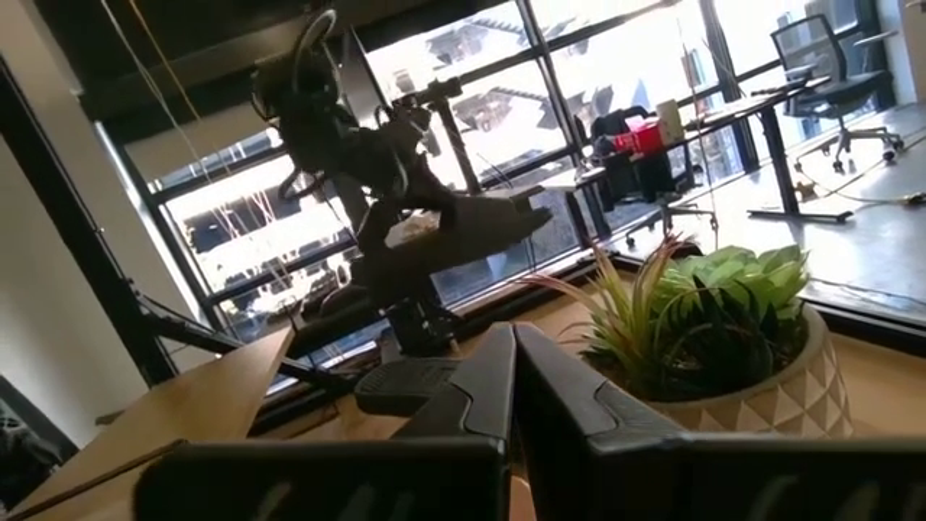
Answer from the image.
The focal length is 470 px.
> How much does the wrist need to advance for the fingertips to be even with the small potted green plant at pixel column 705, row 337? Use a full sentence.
The remaining forward travel before the fingers are even with the small potted green plant at pixel column 705, row 337 is 10.0 centimeters.
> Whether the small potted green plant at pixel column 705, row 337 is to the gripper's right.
yes
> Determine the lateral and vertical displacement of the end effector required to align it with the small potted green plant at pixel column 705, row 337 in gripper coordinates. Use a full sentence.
Move the gripper 10.1 centimeters to the right and 5.7 centimeters down.
